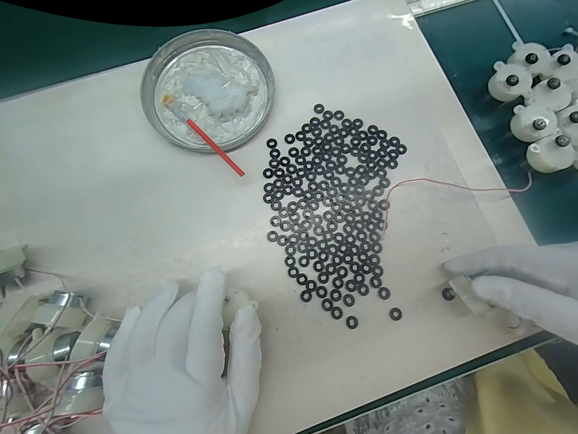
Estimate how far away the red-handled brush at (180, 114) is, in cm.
23.5
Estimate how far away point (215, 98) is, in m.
0.244
